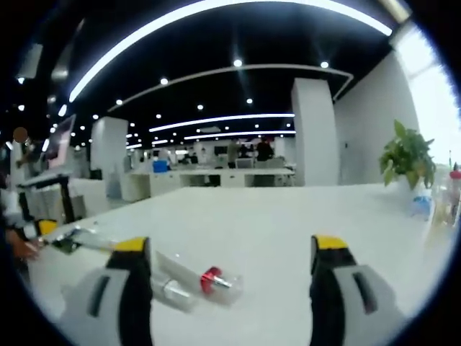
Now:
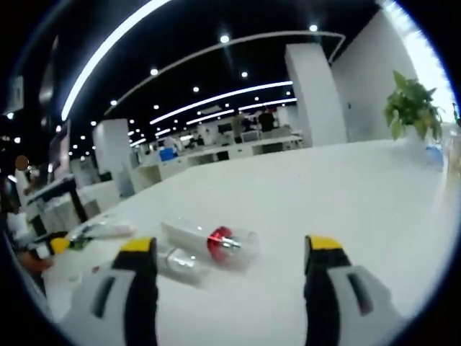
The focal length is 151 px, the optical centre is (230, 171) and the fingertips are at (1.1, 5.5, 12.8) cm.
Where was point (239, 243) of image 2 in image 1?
[228, 283]
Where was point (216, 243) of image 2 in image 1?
[208, 281]
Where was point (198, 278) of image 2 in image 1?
[189, 306]
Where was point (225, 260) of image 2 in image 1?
[214, 293]
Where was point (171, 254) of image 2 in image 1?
[167, 284]
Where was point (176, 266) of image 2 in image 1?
[171, 294]
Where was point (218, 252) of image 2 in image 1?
[209, 287]
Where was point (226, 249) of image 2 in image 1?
[216, 287]
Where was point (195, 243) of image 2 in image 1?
[188, 276]
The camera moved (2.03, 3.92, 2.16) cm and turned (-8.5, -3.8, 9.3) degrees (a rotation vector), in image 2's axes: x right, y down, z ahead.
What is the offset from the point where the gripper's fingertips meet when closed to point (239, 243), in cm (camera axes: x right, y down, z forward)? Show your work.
In image 1: (228, 283)
Lens distortion: too large to triangulate
Depth ≈ 15.4 cm
Right of the camera ≈ 1.0 cm
Down from the camera ≈ 7.9 cm
Offset = (right, down, depth) - fingertips = (1.0, 7.9, 15.4) - (1.1, 5.5, 12.8) = (-0.1, 2.4, 2.6) cm
Between the fingers? no
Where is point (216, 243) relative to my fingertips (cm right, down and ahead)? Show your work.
In image 1: (208, 281)
Lens distortion: large, but it has little effect on this depth
Corrected for the turn = (208, 281) rotated by (8.5, 3.8, -9.3) degrees = (234, 251)
Disparity in x = 234 - 216 = 18 px
Pixels from centre = 234 - 230 = 4 px
Depth = (focal length · move right - pixels from centre · move ahead) / disparity = (151 · 2.03 - 4 · 2.16) / 18 = (306.53 - 8.64) / 18 = 297.89 / 18 = 16.5 cm
Right of the camera ≈ -1.7 cm
Down from the camera ≈ 8.5 cm
Offset = (right, down, depth) - fingertips = (-1.7, 8.5, 16.5) - (1.1, 5.5, 12.8) = (-2.8, 3.0, 3.7) cm
Between the fingers? no
